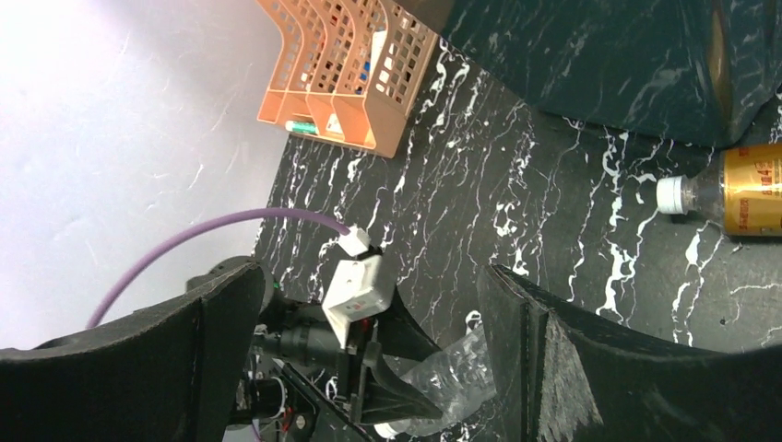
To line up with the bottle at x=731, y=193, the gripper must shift right.
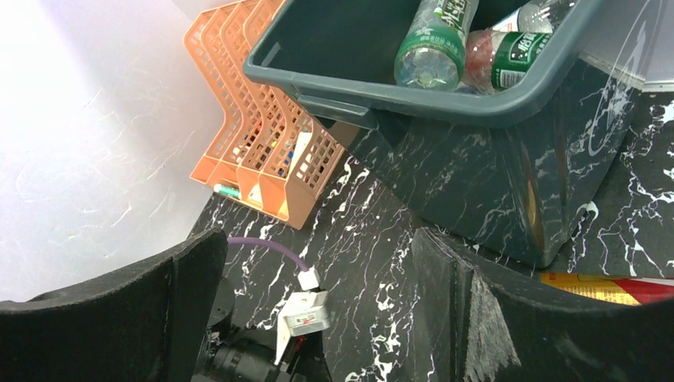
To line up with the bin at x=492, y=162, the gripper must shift right.
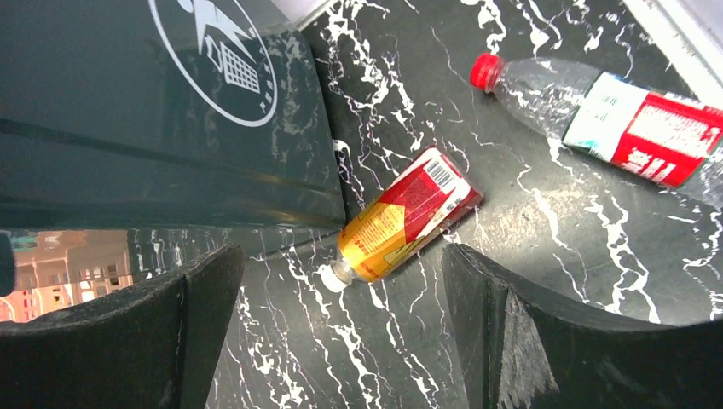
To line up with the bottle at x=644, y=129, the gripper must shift right.
